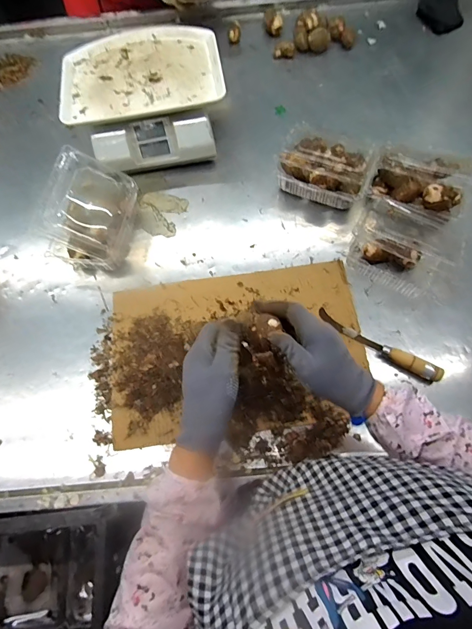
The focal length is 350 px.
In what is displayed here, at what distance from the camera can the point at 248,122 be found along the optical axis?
2.619 ft

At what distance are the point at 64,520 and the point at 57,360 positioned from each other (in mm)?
259

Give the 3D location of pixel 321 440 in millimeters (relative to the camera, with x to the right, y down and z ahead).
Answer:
(129, 189, 532)

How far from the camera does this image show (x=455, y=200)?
0.625 meters

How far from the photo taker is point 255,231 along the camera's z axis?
2.208 feet

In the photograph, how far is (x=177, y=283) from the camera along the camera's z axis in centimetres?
62.6

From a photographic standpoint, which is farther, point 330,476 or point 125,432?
point 125,432

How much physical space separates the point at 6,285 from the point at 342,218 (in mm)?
651

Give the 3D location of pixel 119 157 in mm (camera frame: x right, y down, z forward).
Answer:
(-225, -303, 683)

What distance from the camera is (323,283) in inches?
24.55

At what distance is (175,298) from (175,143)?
311mm

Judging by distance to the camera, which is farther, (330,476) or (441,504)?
(330,476)

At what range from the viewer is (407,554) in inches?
8.95

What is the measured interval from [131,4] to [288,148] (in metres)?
0.642

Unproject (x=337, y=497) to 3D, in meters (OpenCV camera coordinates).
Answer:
(0.084, 0.152, 0.294)

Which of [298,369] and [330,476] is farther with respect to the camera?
[298,369]

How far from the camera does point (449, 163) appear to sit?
640 mm

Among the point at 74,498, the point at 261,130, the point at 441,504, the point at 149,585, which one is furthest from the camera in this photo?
the point at 261,130

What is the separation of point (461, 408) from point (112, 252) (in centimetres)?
61.7

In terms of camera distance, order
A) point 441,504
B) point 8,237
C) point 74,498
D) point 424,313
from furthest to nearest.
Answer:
1. point 8,237
2. point 424,313
3. point 74,498
4. point 441,504

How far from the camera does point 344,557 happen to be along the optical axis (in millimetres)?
231

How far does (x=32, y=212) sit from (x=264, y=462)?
0.649m

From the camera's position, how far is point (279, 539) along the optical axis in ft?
0.867
